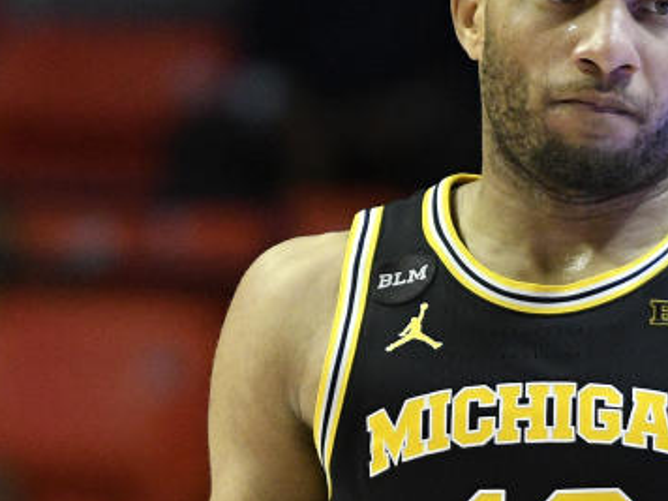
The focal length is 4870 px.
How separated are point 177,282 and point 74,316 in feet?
2.13

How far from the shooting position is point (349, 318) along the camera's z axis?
637 centimetres

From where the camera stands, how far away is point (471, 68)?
17563 millimetres

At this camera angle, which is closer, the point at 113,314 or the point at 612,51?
the point at 612,51

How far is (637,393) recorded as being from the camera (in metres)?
6.01

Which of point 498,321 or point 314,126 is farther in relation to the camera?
point 314,126

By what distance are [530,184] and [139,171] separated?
1308 cm

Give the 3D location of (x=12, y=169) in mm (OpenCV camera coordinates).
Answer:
(-1288, -323, 19593)

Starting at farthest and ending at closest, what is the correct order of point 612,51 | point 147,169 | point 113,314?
point 147,169, point 113,314, point 612,51

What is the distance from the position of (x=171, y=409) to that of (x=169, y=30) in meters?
4.49

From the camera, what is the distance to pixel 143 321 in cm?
1596

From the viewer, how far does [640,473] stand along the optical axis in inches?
235

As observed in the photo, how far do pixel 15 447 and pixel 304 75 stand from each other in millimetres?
2757

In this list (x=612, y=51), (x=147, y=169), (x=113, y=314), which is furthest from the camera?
(x=147, y=169)

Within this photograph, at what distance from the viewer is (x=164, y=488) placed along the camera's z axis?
51.2 ft

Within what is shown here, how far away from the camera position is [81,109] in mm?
19463

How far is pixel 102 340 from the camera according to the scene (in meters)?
15.9

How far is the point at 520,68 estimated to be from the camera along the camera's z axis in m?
6.20

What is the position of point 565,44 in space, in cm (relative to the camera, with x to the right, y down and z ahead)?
(29, -26, 610)

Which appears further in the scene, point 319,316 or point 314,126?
point 314,126

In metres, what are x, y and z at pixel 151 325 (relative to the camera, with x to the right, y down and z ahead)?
(-0.60, 0.25, 15.92)

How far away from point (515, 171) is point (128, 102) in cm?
1300

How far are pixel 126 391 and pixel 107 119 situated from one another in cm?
382
